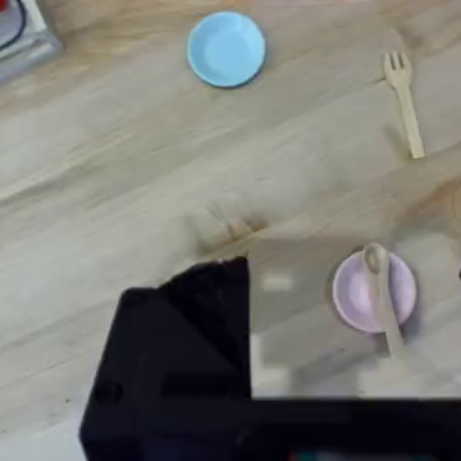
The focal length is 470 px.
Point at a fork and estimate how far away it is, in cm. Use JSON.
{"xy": [398, 71], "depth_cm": 47.6}
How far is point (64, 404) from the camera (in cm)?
45.5
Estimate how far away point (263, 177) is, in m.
0.471
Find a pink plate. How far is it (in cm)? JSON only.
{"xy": [350, 287], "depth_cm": 45.2}
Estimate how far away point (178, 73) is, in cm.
48.4
